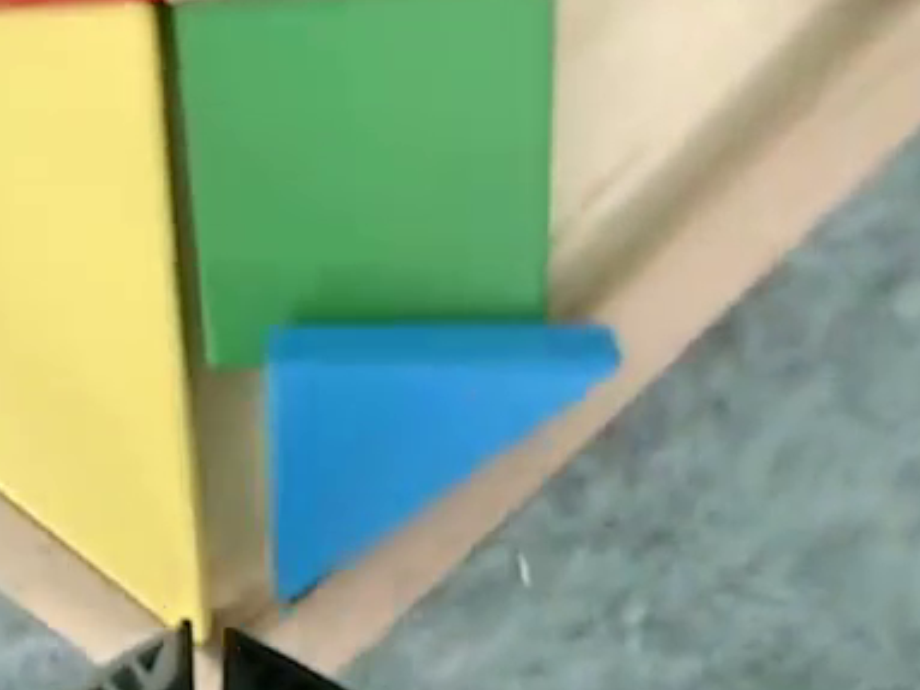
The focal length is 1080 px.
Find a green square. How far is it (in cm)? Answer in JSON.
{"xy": [368, 126], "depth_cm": 10.8}
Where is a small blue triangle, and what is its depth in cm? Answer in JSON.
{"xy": [390, 414], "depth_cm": 11.5}
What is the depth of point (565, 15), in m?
0.109
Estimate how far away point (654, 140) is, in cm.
11.3
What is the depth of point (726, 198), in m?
0.115
